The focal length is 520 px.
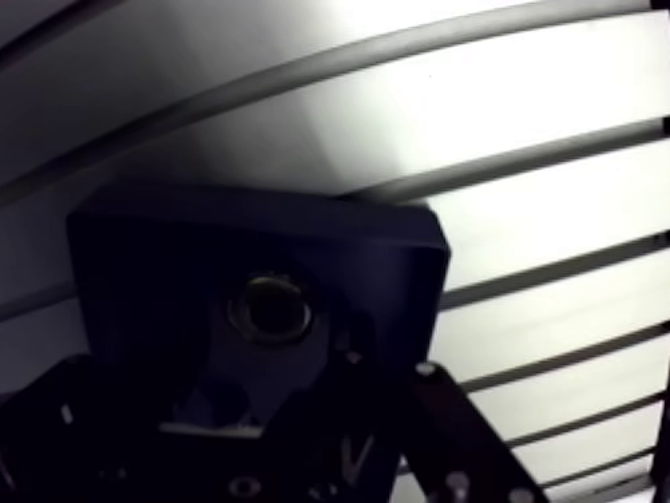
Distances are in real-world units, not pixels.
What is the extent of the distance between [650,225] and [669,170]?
0.080ft

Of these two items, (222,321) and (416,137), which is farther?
(222,321)

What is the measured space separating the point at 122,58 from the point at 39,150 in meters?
0.051

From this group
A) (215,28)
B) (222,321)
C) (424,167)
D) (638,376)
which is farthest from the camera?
(638,376)

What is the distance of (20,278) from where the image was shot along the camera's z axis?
7.87 inches

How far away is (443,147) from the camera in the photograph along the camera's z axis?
171mm

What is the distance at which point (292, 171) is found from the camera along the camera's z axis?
17.7cm

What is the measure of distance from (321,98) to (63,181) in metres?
0.105

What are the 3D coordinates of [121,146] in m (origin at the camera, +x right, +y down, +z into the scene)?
(-0.080, -0.039, 0.177)

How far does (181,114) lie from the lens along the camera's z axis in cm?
17.4

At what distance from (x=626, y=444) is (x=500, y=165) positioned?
18.9cm

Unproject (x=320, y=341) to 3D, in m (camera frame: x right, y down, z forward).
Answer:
(-0.006, 0.036, 0.201)

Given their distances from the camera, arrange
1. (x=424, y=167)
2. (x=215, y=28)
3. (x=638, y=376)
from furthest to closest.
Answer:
(x=638, y=376) → (x=424, y=167) → (x=215, y=28)

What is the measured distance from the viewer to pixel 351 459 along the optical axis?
11.5 centimetres

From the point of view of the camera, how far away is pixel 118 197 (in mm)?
164

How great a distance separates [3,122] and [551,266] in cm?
22.9

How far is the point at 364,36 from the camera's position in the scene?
154 millimetres

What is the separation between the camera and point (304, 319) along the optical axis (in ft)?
0.607

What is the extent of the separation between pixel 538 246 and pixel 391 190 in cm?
6.2

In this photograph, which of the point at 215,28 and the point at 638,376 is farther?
the point at 638,376

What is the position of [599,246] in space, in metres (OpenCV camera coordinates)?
(0.106, -0.002, 0.186)

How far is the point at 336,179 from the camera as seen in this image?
17.8 cm
